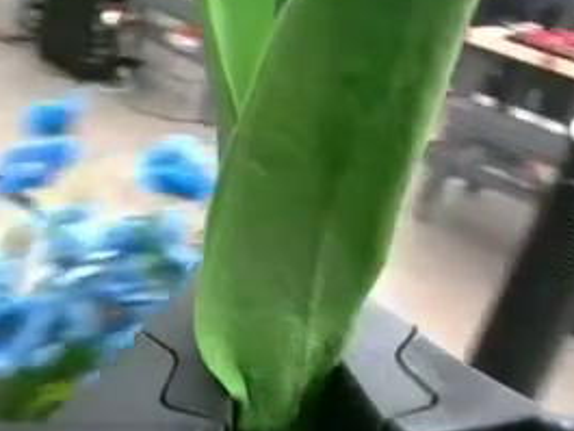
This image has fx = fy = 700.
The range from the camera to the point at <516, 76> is 2.82 meters.
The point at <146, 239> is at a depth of 0.26 meters.
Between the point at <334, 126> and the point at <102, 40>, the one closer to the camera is the point at <334, 126>.
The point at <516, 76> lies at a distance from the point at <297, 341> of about 2.93 meters.
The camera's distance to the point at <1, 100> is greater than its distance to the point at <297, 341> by 2.99 meters.
